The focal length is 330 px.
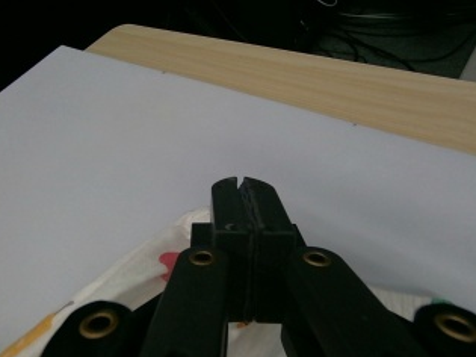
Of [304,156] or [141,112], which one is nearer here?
[304,156]

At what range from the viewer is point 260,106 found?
0.279 meters

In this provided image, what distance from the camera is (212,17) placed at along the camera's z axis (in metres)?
1.269

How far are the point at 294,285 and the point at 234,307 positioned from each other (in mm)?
19

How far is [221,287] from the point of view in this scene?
0.063 m

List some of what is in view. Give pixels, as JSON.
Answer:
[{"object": "cloth", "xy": [129, 283]}]

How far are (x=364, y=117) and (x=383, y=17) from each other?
53.74 inches

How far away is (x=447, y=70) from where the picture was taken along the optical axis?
1217 millimetres

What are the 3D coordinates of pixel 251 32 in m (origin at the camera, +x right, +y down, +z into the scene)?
(0.052, -0.579, 1.315)

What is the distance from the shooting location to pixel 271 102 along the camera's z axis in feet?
0.918

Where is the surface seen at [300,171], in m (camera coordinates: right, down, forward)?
(0.042, -0.005, 0.231)

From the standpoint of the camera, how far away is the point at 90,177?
26.5cm

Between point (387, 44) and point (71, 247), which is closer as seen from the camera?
point (71, 247)

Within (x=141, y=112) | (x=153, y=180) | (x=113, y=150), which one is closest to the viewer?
(x=153, y=180)

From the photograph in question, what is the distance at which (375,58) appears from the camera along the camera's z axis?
1337mm

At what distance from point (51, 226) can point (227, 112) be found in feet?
0.551

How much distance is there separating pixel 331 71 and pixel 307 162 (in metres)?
0.134

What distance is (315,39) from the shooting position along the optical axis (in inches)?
55.88
